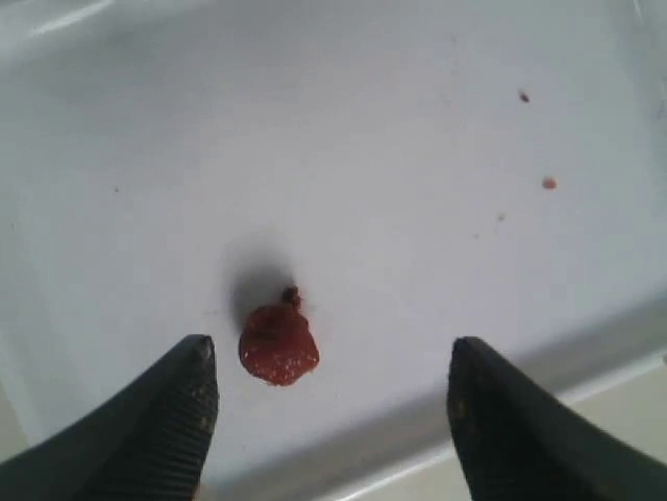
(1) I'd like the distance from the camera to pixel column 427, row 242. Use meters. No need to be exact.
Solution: 0.19 m.
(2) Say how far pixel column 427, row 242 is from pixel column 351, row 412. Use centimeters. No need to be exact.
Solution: 7 cm.
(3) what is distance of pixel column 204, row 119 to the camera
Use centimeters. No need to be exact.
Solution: 18 cm.
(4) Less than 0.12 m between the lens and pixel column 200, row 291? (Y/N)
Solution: N.
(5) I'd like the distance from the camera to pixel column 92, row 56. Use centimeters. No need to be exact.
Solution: 17 cm.
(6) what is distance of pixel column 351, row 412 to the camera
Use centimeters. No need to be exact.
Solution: 19 cm.
